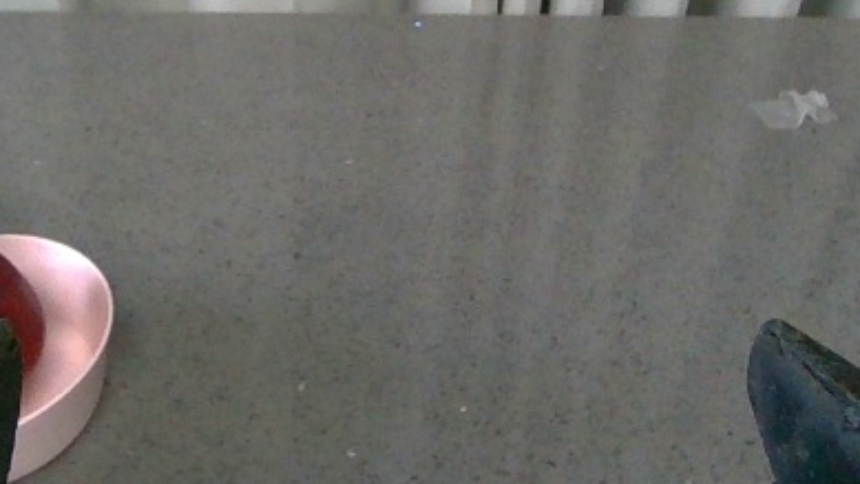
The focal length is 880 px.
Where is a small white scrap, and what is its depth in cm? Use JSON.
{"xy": [785, 113], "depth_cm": 58.3}
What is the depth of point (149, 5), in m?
0.750
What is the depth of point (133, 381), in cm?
39.0
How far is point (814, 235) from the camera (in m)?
0.475
